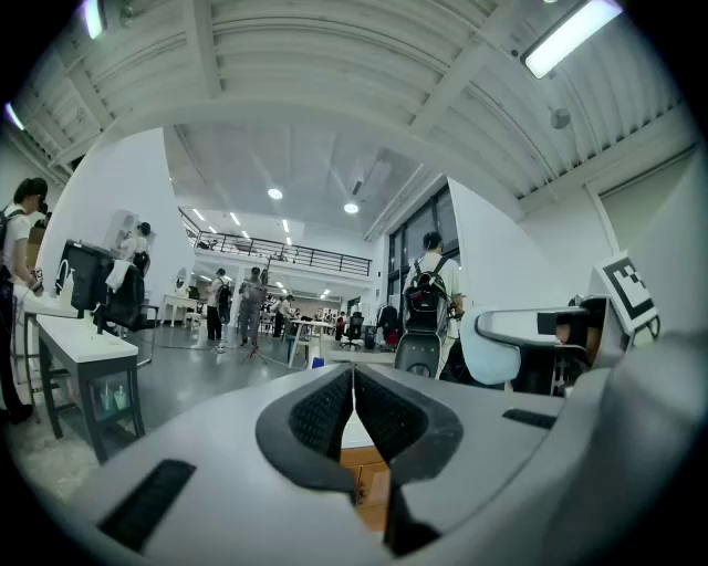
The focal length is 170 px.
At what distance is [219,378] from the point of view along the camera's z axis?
4.781 feet

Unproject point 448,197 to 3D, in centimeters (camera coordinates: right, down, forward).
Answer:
(256.8, -230.2, 385.8)

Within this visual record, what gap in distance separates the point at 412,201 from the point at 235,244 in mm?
6817

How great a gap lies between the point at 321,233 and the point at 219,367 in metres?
6.32

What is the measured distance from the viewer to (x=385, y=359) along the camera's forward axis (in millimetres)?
3816

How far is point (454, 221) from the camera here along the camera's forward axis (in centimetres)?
365.7

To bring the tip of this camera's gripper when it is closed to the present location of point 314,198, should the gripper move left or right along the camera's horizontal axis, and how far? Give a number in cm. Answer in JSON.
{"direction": "left", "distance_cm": 145.5}

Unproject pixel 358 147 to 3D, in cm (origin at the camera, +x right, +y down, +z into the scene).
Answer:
(16.6, -384.8, 398.9)

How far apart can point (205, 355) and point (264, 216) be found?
5912mm

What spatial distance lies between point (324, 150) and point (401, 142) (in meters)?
4.11

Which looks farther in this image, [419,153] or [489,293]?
[489,293]

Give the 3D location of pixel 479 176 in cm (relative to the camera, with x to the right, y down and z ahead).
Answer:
(139.7, -117.9, 140.0)

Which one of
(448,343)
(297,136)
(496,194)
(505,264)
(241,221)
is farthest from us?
(241,221)

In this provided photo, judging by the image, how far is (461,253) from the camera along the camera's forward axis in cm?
294.2

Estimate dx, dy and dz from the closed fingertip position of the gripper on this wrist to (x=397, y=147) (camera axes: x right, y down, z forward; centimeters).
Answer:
(41.5, -133.9, 119.5)

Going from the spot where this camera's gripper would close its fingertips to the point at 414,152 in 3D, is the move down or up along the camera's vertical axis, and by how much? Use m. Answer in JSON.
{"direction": "up", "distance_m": 1.320}

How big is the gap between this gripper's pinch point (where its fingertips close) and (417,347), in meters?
1.20

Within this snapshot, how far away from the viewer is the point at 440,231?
4083mm

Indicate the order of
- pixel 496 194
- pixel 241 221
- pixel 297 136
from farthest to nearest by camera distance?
pixel 241 221 > pixel 297 136 > pixel 496 194

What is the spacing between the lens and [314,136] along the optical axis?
3.76m

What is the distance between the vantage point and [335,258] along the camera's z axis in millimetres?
7131

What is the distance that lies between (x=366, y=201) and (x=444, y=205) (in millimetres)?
2832

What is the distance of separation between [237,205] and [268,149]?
9.726 ft

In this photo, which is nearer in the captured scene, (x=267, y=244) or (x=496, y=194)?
(x=496, y=194)

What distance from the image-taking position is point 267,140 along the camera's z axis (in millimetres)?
3751

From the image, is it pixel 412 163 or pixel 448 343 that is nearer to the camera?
pixel 448 343

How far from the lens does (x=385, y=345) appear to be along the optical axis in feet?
16.61
